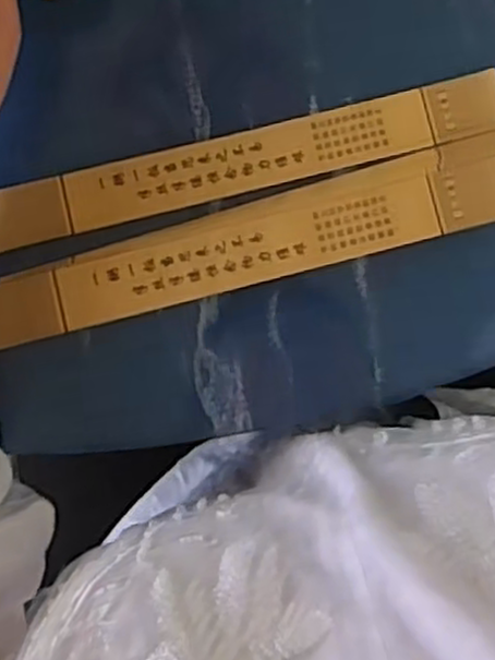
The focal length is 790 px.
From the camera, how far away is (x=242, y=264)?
0.39 m

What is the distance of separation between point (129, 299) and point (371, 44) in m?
0.18

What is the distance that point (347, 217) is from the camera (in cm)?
38.9

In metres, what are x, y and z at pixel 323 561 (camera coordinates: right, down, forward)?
(0.028, 0.083, 0.321)

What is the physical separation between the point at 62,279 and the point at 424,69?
21.4 cm

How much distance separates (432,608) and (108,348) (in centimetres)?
20.5

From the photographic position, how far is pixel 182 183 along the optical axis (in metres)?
0.40

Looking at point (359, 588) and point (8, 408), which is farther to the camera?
point (8, 408)

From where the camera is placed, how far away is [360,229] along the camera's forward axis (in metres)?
0.39

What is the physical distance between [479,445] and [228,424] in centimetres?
12.8

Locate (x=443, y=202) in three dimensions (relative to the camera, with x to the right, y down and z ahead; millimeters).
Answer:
(97, -64, 388)

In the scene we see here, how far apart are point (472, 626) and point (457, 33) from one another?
0.28 metres

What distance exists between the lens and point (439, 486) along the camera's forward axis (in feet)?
1.09

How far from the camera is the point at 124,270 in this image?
390 mm

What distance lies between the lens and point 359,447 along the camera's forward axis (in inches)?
15.18

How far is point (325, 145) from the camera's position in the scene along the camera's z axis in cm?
39.4

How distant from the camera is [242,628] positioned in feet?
1.00

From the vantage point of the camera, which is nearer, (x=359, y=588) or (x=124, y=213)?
(x=359, y=588)

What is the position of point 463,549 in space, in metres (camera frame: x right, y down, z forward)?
(0.076, 0.074, 0.301)
